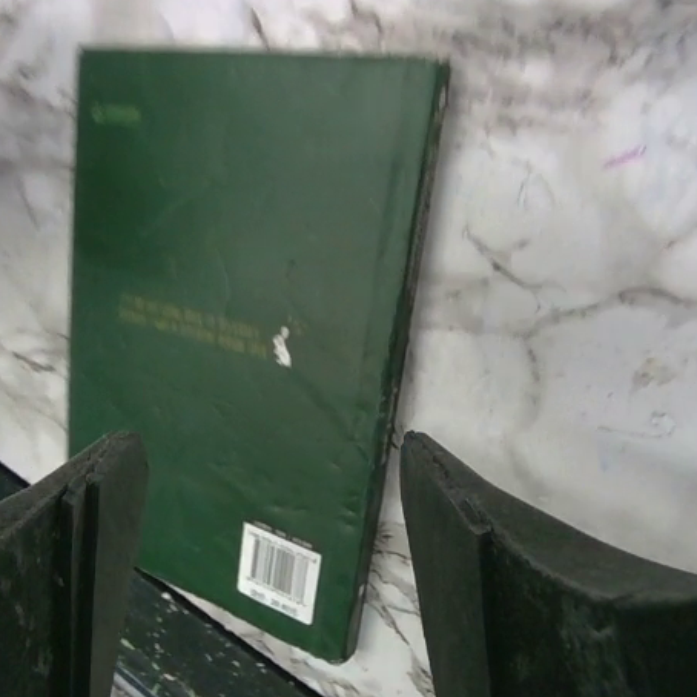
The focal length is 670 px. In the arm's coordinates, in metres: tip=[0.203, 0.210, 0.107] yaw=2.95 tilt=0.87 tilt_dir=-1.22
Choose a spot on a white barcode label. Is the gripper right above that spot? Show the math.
White barcode label: at (278, 564)
Where the gripper would land: (424, 379)
Offset right in the image ≈ -0.054 m
Offset up in the image ≈ -0.076 m
Image right, in the arm's axes = (cos(yaw), sin(yaw)) = (cos(2.95), sin(2.95)) = (-0.982, 0.190)
Image up, in the arm's axes = (-sin(yaw), cos(yaw)) = (-0.190, -0.982)
Move = offset right × image right + offset up × image up = -0.054 × (-0.982, 0.190) + (-0.076) × (-0.190, -0.982) = (0.067, 0.064) m
New position = tip + move = (0.203, 0.210) + (0.067, 0.064) = (0.270, 0.274) m
Distance to move = √(0.067² + 0.064²) = 0.093 m
Lined up (within 0.02 m)? 0.093 ≥ 0.02, so no
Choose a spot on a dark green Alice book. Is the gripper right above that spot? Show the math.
Dark green Alice book: at (255, 157)
Where the gripper would land: (424, 379)
Offset right in the image ≈ -0.056 m
Offset up in the image ≈ 0.076 m
Image right, in the arm's axes = (cos(yaw), sin(yaw)) = (cos(2.95), sin(2.95)) = (-0.982, 0.190)
Image up, in the arm's axes = (-sin(yaw), cos(yaw)) = (-0.190, -0.982)
Move = offset right × image right + offset up × image up = -0.056 × (-0.982, 0.190) + 0.076 × (-0.190, -0.982) = (0.041, -0.085) m
New position = tip + move = (0.203, 0.210) + (0.041, -0.085) = (0.244, 0.125) m
Distance to move = √(0.041² + (-0.085)²) = 0.094 m
Lined up (within 0.02 m)? 0.094 ≥ 0.02, so no
